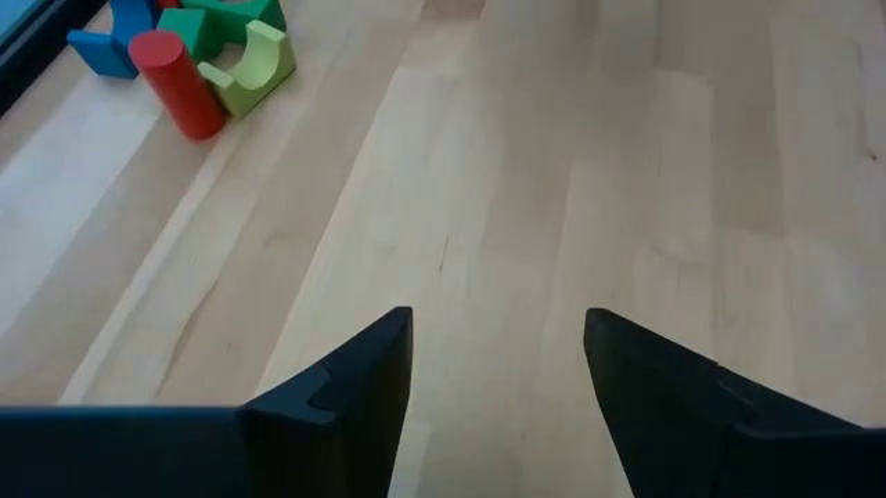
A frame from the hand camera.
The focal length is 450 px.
Query: Wider than 10mm? I mean the red cylinder seen at (x=158, y=53).
Result: yep
Query: Which is more close to camera, the green arch block seen at (x=244, y=85) or the red cylinder seen at (x=158, y=53)?
Result: the red cylinder
Query: dist the red cylinder seen at (x=158, y=53) to the green arch block seen at (x=244, y=85)?
Result: 59mm
